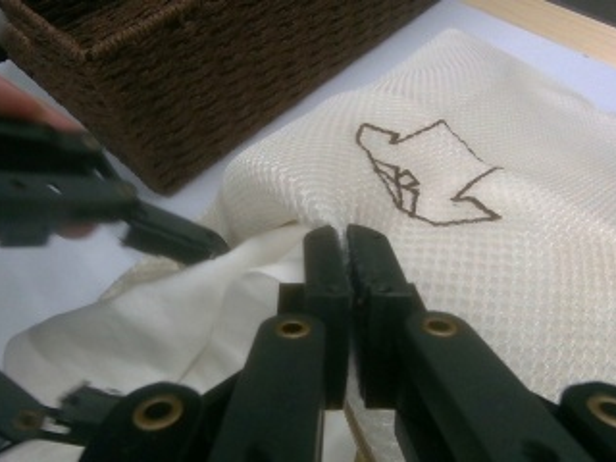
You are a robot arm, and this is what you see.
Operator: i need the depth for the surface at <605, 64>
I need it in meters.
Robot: I'd say 0.343 meters.
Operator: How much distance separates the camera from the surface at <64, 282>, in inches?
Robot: The depth is 10.6 inches.
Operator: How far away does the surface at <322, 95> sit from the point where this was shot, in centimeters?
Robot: 34.2 centimeters, roughly.
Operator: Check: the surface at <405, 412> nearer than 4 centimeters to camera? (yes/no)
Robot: No.
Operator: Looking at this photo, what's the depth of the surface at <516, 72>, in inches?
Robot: I'd say 11.8 inches.
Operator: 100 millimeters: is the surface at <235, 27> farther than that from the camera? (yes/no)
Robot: Yes.
